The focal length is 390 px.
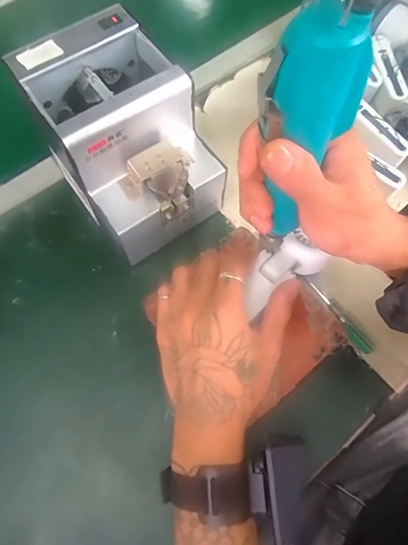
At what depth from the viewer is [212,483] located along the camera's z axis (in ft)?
0.896

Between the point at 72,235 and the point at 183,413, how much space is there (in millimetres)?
228

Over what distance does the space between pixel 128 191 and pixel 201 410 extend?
7.80 inches

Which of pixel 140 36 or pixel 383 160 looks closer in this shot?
pixel 140 36

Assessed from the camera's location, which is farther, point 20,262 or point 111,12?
point 20,262

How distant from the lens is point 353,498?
0.449 m

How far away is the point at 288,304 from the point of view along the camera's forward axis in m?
0.327

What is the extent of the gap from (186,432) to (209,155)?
0.246 metres

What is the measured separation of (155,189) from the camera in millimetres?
348

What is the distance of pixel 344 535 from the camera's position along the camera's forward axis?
438mm

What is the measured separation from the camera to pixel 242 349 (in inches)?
11.44

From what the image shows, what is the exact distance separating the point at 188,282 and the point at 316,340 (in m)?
0.124

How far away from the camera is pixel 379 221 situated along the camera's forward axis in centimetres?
26.3

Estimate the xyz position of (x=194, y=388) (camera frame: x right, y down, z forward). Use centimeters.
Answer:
(-0.7, 8.6, 29.6)

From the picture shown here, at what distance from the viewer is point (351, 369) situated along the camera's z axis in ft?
1.253

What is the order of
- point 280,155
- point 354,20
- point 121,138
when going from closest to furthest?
point 354,20 < point 280,155 < point 121,138

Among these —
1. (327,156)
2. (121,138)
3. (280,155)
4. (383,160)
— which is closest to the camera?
(280,155)

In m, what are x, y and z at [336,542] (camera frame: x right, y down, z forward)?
(0.143, 0.290, 0.437)

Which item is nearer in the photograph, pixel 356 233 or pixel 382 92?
pixel 356 233

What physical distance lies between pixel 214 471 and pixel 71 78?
0.348 meters

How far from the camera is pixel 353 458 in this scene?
48.1cm

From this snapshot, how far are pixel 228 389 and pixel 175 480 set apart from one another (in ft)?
0.250

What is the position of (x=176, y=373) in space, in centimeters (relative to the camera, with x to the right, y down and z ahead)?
(-2.1, 7.9, 30.9)
